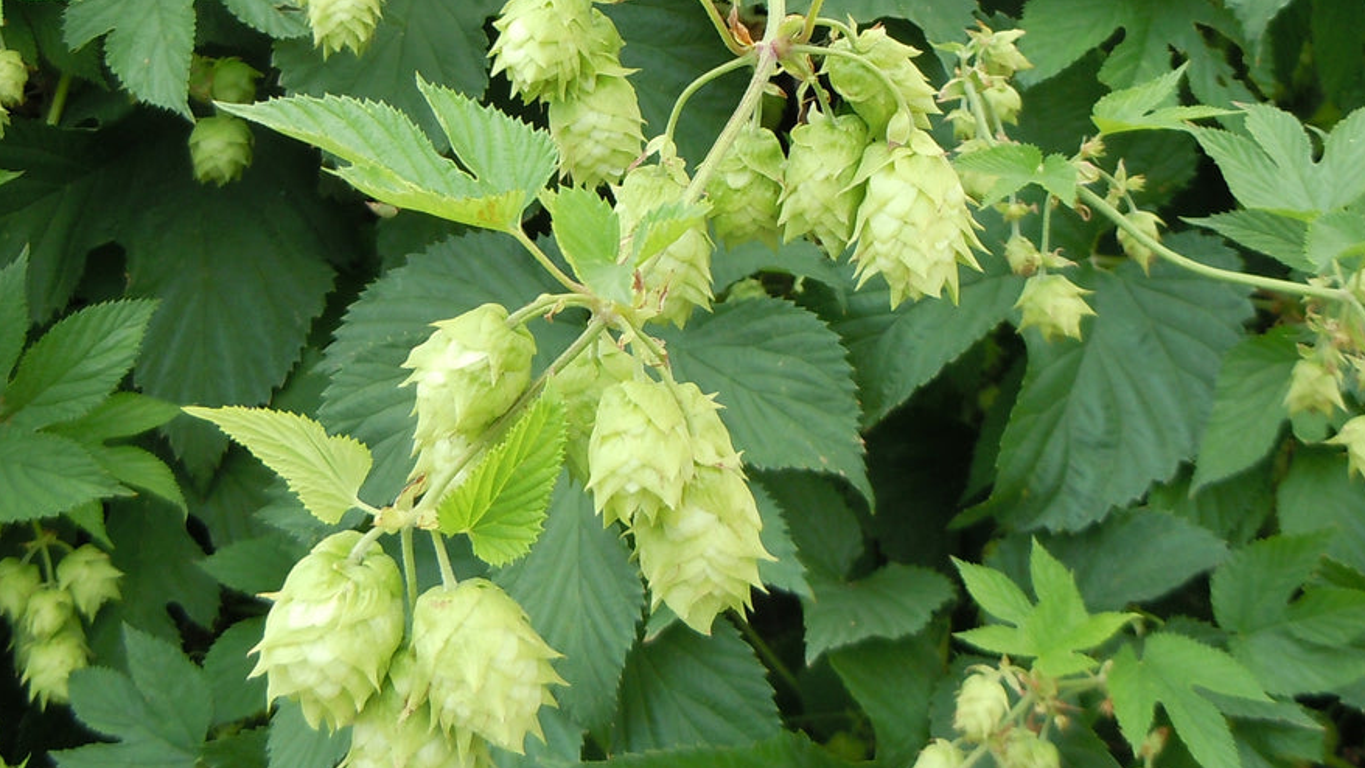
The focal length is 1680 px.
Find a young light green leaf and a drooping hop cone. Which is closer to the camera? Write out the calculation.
Young light green leaf: at (299, 456), depth ≈ 33.7 cm
Drooping hop cone: at (333, 631), depth ≈ 30.4 cm
Compare the depths: 30.4 < 33.7
Closer: drooping hop cone
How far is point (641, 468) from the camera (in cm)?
30.0
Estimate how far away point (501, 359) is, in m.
0.325
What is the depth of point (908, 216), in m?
0.333
